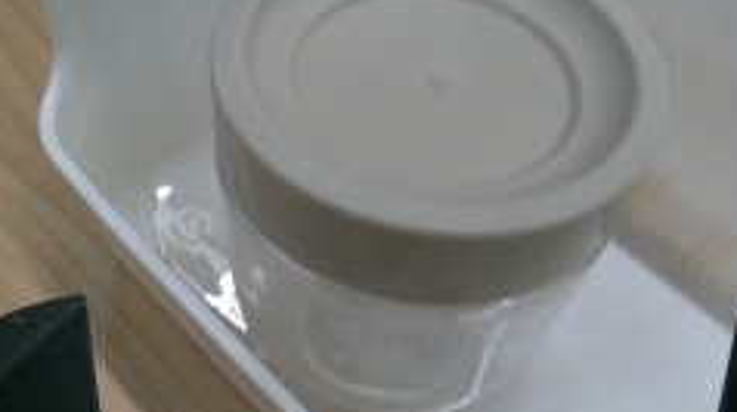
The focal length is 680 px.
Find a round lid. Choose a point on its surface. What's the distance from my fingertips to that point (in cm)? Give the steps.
Where the fingertips would meet: pixel (398, 323), depth: about 11.2 cm
Round lid: pixel (435, 72), depth: about 12.2 cm
Forward = object depth - fingertip depth = 12.2 - 11.2 = 1.0 cm
Right of the fingertips: about 0.7 cm
Down from the fingertips: about -4.5 cm
Straight-line distance = sqrt(forward^2 + right^2 + down^2) = sqrt(1.0^2 + 0.7^2 + (-4.5)^2) = 4.7 cm
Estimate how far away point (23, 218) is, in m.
0.204
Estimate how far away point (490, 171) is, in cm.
10.9
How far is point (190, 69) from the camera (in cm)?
19.2
